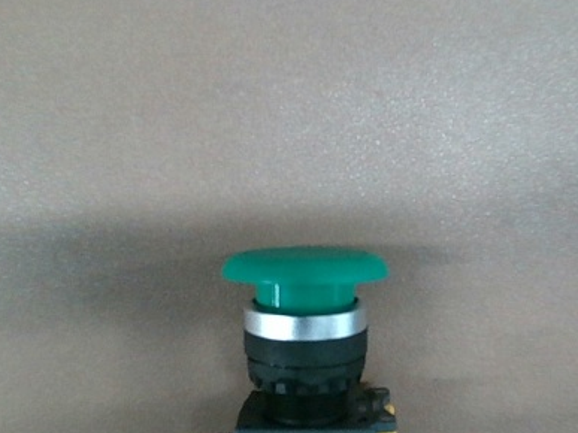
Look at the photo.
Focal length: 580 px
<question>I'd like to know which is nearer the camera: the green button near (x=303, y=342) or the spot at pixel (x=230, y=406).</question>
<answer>the green button near (x=303, y=342)</answer>
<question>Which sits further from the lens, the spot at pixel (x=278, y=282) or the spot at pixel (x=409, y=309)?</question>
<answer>the spot at pixel (x=409, y=309)</answer>
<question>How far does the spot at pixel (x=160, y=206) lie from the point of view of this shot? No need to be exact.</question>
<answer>0.16 m</answer>
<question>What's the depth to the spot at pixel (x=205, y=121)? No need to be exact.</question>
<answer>0.16 m</answer>
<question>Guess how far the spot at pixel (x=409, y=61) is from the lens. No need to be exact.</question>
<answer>0.15 m</answer>
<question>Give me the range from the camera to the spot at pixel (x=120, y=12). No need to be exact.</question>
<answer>0.16 m</answer>
